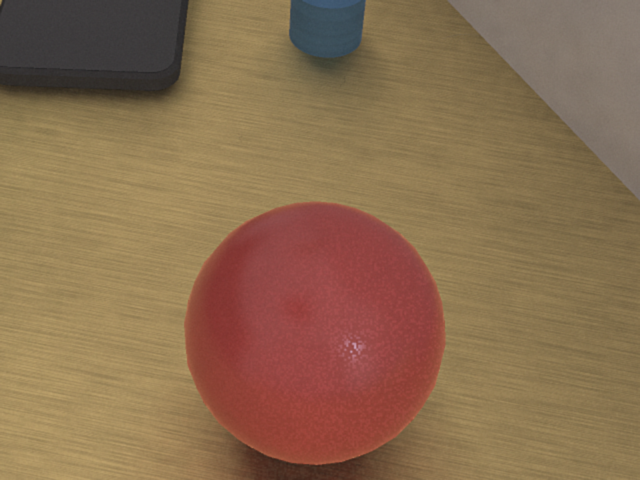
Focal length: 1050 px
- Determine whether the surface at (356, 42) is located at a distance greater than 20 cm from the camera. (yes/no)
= Yes
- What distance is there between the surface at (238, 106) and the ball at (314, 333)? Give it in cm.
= 16.3
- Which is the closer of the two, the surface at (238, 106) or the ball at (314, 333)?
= ball at (314, 333)
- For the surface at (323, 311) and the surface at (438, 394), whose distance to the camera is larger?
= surface at (438, 394)
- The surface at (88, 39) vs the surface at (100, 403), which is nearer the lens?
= surface at (100, 403)
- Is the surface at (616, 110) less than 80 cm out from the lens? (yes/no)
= Yes
